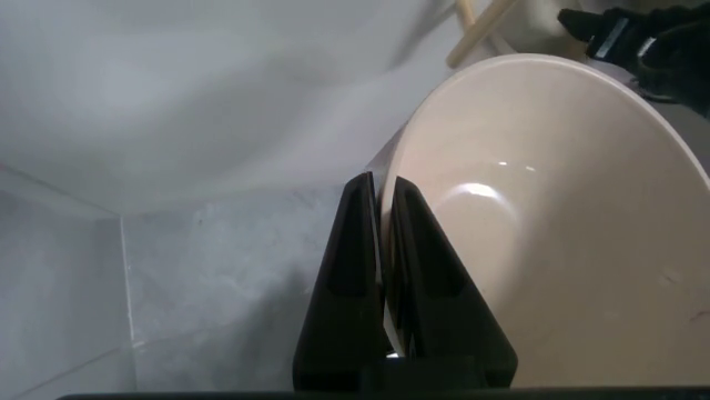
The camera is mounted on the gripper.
Q1. Tell me if pixel (691, 168) is beyond 250 mm from the camera.
A1. no

Q2. I'd like the distance from the camera to pixel (649, 297). I need it in millimeters. Roughly is fine.
A2. 149 mm

Q3. Which object has the greater depth, pixel (657, 181) or pixel (44, 88)?
A3. pixel (44, 88)

Q4. dist pixel (691, 168) to pixel (594, 202), in millimeters? Roughly is fine.
A4. 35 mm

Q5. how far is it pixel (39, 359) to pixel (44, 88)
I need it in millimeters. Roughly is fine.
A5. 340 mm

